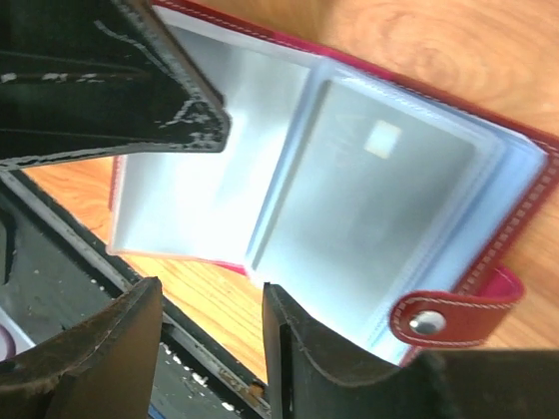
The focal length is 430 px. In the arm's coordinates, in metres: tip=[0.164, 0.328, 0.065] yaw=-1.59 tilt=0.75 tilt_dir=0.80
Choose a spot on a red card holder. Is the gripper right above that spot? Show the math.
Red card holder: pixel (473, 308)
Going straight down, the gripper lands at: (270, 248)
Error right in the picture ~ 0.078 m
Error up in the picture ~ 0.006 m (as if seen from straight overhead; perspective puts the point's pixel below the landing spot)
Picture right, in the arm's axes = (cos(yaw), sin(yaw)) = (cos(-1.59), sin(-1.59)) = (-0.019, -1.000)
Picture up, in the arm's axes = (-sin(yaw), cos(yaw)) = (1.000, -0.019)
Move = error right * picture right + error up * picture up = 0.078 * (-0.019, -1.000) + 0.006 * (1.000, -0.019) = (0.005, -0.078) m
Target = tip + move = (0.164, 0.328) + (0.005, -0.078) = (0.169, 0.250) m
Length of the move = sqrt(0.005**2 + (-0.078)**2) = 0.078 m
Lined up (within 0.02 m)? 0.078 >= 0.02, so no
